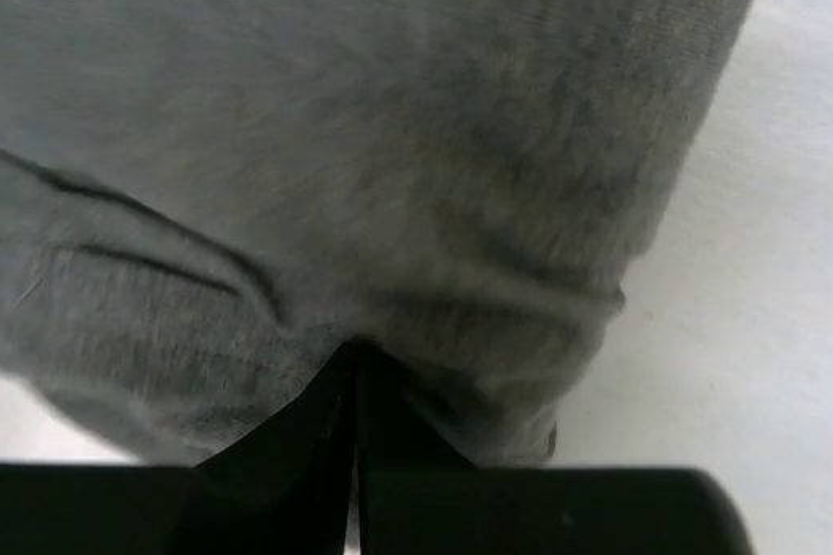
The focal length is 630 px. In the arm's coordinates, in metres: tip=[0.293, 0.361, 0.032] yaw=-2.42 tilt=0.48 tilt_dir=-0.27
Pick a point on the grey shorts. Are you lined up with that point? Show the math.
Grey shorts: pixel (352, 147)
Going straight down, the gripper lands at: (374, 326)
Gap right in the image ≈ -0.003 m
Gap up in the image ≈ 0.048 m
Image right, in the arm's axes = (cos(yaw), sin(yaw)) = (cos(-2.42), sin(-2.42)) = (-0.751, -0.661)
Image up, in the arm's axes = (-sin(yaw), cos(yaw)) = (0.661, -0.751)
Move = gap right · image right + gap up · image up = -0.003 · (-0.751, -0.661) + 0.048 · (0.661, -0.751) = (0.034, -0.034) m
New position = tip + move = (0.293, 0.361) + (0.034, -0.034) = (0.327, 0.327) m
Distance to move = √(0.034² + (-0.034)²) = 0.048 m
Lined up (within 0.02 m)? 0.048 ≥ 0.02, so no
